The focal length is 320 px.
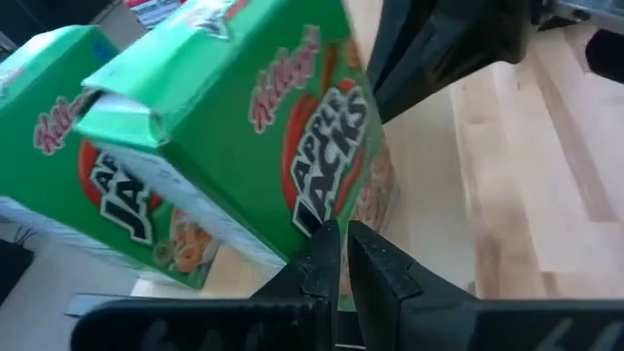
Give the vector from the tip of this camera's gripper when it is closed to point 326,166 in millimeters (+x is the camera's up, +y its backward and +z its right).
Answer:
(24, -6, -6)

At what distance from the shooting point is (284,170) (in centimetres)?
9.6

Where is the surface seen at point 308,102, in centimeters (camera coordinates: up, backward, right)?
(2.4, -10.0, -0.2)

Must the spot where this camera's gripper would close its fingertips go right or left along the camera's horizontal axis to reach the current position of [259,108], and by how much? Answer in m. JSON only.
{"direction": "left", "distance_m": 0.025}

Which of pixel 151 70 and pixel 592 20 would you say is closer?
pixel 151 70

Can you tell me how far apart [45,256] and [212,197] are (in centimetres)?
244.8

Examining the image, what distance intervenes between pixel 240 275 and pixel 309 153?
0.331ft

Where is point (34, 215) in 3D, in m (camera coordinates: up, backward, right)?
(-0.014, -0.114, -0.103)

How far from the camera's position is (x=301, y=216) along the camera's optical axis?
0.107 meters

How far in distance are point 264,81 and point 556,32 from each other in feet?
1.561

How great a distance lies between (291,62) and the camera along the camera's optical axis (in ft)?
0.295

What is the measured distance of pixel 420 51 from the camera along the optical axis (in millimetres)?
136

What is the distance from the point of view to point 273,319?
3.5 centimetres

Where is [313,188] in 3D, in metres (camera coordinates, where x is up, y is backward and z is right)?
(-0.004, -0.111, 0.000)

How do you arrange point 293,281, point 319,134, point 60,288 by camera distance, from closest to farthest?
point 293,281
point 319,134
point 60,288

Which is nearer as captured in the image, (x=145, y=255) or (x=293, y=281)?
(x=293, y=281)

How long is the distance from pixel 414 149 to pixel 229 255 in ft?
0.851

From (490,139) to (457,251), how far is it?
13.5 cm

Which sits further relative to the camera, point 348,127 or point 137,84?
point 348,127

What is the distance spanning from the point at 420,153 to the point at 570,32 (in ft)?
0.821

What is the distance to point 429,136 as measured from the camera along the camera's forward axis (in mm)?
372

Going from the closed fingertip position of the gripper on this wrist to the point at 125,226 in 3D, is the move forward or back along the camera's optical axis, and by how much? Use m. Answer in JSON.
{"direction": "forward", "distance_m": 0.028}

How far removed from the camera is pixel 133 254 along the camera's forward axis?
14.2 centimetres

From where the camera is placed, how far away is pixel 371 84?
0.149 m

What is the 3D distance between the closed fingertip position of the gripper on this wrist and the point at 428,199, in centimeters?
24.0

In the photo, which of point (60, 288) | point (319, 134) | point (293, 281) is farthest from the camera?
point (60, 288)

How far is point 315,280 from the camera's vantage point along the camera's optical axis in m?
0.065
